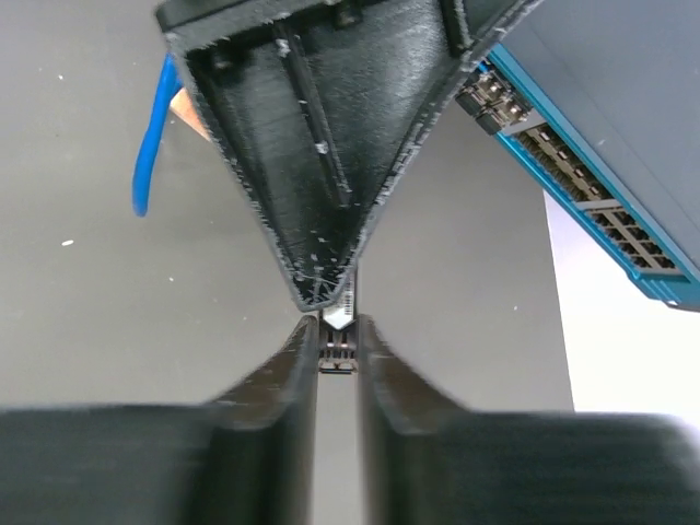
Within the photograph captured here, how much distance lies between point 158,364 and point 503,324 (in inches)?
16.83

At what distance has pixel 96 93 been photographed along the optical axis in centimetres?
37.6

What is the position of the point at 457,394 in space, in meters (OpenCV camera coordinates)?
(0.138, 0.164, 0.547)

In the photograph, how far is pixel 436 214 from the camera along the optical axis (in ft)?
1.74

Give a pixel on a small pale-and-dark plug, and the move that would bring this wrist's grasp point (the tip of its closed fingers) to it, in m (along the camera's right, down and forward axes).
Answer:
(338, 353), offset (0.000, 0.010, -0.001)

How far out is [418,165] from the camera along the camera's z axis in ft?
1.70

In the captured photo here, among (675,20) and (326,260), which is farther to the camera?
(675,20)

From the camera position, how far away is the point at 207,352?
41.8 centimetres

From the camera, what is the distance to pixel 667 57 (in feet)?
0.71

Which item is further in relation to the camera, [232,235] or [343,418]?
[343,418]

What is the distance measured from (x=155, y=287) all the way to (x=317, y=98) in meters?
0.35

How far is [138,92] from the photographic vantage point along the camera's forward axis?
38.9 cm

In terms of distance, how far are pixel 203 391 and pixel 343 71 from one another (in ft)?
1.26

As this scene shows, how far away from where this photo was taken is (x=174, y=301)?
0.41 metres

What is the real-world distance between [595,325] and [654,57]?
0.46 m

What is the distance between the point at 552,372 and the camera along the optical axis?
2.036 ft

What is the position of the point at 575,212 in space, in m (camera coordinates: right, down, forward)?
(0.130, -0.031, 0.246)

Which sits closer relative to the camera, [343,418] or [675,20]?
[675,20]
